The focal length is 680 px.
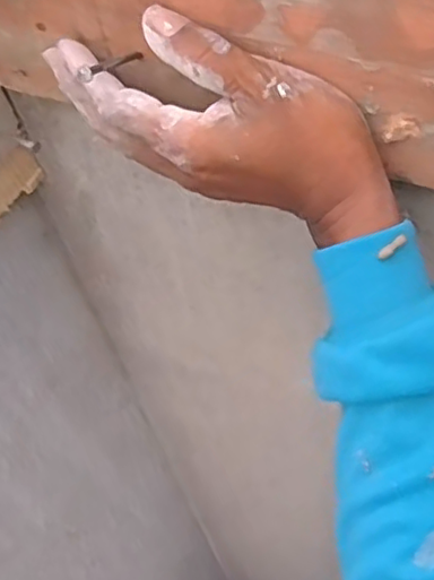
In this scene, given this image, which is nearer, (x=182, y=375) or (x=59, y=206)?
(x=59, y=206)

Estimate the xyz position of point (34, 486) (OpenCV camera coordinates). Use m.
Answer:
(-0.165, 0.175, 0.676)

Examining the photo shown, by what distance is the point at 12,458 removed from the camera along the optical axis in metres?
0.62

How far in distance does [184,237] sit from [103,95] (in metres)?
0.20

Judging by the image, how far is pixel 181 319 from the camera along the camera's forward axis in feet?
2.01

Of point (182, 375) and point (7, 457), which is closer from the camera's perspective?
point (7, 457)

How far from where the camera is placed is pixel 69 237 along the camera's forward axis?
1.793 ft

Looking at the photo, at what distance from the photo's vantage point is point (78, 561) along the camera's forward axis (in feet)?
2.83

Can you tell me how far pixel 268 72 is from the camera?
280mm

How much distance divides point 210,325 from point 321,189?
1.059 ft

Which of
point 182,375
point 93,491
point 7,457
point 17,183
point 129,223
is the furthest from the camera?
point 93,491

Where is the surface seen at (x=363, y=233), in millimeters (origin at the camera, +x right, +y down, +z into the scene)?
(65, -26, 296)

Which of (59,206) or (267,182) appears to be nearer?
(267,182)

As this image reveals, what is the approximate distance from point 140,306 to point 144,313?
1.3 cm

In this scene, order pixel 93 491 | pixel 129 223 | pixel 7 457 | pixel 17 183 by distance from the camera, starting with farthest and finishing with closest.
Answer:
1. pixel 93 491
2. pixel 7 457
3. pixel 129 223
4. pixel 17 183

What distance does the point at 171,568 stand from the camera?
1328 mm

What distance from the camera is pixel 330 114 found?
0.28 m

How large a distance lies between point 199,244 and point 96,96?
20.0 cm

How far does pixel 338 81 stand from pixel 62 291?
1.199ft

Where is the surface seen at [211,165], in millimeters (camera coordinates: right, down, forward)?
(-2, -55, 294)

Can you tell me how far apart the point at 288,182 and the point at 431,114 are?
0.233 ft

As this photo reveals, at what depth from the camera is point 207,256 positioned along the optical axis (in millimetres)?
501

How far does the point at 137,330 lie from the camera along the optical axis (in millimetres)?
674
